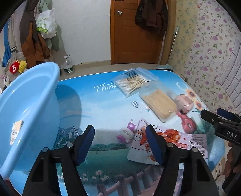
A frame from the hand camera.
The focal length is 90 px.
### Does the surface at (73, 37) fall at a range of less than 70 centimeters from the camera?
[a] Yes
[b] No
b

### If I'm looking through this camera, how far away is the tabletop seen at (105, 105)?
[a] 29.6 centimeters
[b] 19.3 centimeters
b

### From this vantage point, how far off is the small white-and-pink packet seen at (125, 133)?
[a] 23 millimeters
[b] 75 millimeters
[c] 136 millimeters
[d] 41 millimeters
c

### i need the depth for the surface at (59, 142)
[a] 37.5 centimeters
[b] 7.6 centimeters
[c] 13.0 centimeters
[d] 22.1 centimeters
c

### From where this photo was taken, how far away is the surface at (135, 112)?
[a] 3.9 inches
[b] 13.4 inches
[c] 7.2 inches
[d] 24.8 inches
c

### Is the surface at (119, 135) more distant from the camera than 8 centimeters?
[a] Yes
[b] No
a

